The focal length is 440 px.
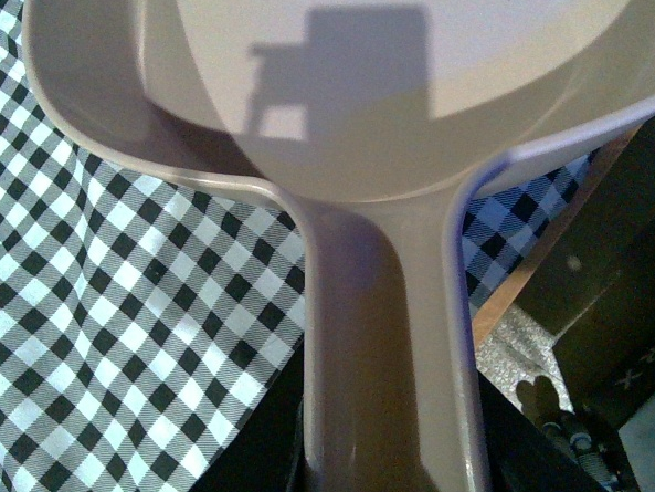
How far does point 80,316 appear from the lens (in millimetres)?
212

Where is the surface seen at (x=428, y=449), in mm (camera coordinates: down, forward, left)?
(35, 75, -17)

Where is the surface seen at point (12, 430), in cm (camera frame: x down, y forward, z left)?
(8.5, 20.3, 14.5)

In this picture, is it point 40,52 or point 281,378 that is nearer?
point 281,378

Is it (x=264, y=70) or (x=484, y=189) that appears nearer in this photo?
(x=484, y=189)

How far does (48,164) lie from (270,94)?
0.14 meters

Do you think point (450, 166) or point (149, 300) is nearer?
point (450, 166)

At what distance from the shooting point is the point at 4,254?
228 millimetres

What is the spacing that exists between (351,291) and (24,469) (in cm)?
20.3

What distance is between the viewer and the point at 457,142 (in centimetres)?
15.7

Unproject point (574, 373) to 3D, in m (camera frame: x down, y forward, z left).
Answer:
(0.171, 0.581, -0.333)

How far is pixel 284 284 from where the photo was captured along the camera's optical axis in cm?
18.8

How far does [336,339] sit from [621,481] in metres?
0.56

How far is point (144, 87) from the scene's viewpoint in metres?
0.18

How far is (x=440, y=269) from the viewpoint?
3.06 inches

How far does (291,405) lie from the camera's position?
75 millimetres

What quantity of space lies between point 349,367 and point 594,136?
6.1 centimetres

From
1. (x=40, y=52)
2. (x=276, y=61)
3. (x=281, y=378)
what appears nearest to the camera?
(x=281, y=378)

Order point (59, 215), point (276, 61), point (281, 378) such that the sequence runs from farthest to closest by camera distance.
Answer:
point (59, 215)
point (276, 61)
point (281, 378)

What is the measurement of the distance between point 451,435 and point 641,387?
20.03 inches

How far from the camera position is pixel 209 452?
18.6 centimetres

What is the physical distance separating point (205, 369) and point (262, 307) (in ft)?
0.12

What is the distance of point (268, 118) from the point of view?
0.575 ft
